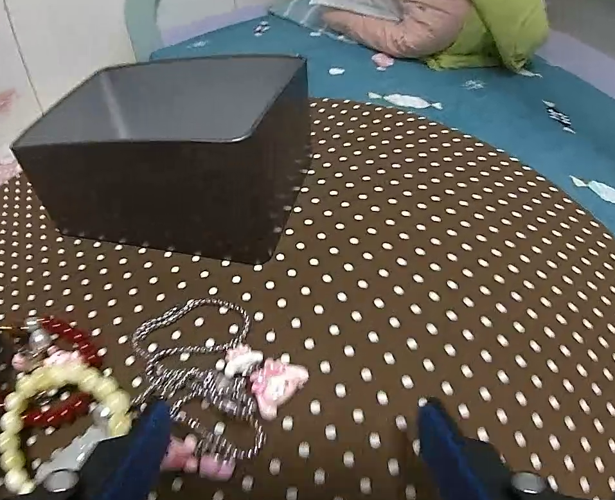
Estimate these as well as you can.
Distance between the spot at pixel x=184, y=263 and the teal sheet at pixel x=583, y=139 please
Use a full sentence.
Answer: Going straight from the spot at pixel x=184, y=263 to the teal sheet at pixel x=583, y=139 covers 102.6 centimeters.
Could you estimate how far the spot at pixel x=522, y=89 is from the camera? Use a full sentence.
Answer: The photo places the spot at pixel x=522, y=89 at a depth of 97.2 centimeters.
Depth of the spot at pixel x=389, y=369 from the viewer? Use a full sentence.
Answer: Along the camera's viewing axis, the spot at pixel x=389, y=369 is 15.0 centimeters out.
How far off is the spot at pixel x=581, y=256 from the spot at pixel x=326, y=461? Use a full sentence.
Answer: Measured point to point, the spot at pixel x=326, y=461 and the spot at pixel x=581, y=256 are 17.6 centimeters apart.
